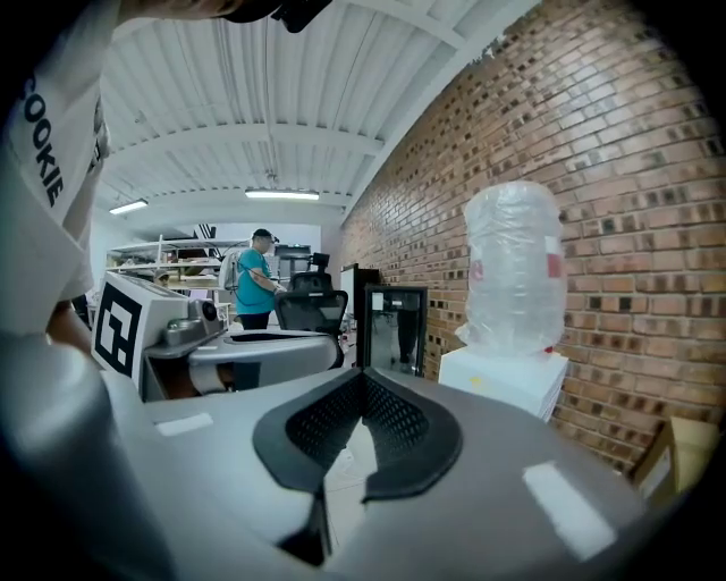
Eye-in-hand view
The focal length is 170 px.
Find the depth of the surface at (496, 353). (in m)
0.354 meters
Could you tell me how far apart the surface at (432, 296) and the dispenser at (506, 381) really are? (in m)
0.817 meters
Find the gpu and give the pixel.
Not found
